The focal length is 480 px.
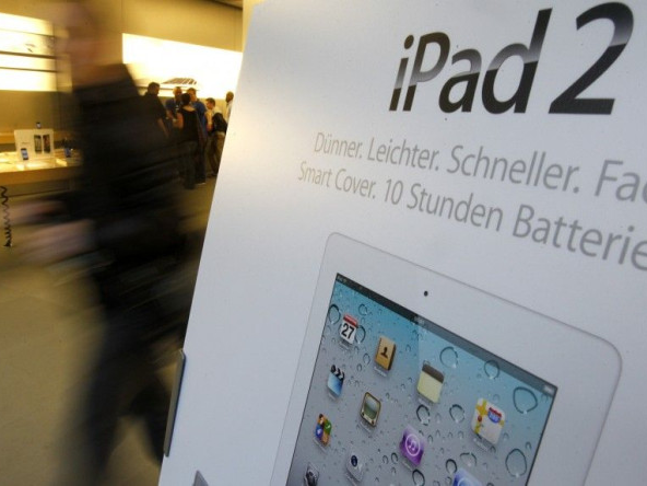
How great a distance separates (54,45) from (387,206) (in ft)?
5.99

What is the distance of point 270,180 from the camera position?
0.81 m

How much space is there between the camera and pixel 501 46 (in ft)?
1.63

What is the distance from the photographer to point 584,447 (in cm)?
41

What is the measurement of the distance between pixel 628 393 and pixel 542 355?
2.6 inches

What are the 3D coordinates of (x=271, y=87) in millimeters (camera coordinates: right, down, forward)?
(-93, -277, 845)

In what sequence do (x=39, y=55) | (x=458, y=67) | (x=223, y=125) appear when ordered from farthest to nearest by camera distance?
(x=223, y=125) → (x=39, y=55) → (x=458, y=67)

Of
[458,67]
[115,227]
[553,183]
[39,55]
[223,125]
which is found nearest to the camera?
[553,183]

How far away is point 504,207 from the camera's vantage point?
1.59ft

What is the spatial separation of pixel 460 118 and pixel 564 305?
22cm

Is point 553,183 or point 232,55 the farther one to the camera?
point 232,55

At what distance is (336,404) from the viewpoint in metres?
0.64

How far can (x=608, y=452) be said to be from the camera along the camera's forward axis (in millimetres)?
395

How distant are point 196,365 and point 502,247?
0.70 metres

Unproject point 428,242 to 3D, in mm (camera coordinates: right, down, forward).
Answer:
(120, -1, 553)

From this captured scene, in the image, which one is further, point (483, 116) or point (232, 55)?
point (232, 55)

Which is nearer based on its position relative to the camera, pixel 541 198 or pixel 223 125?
pixel 541 198

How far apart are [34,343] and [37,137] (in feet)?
10.6

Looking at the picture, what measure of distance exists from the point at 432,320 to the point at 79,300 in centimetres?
414

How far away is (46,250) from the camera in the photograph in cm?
174

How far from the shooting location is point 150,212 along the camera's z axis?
1690 millimetres

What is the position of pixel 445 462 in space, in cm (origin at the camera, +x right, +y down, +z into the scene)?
(13, 23, 50)

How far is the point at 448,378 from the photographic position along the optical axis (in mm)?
505
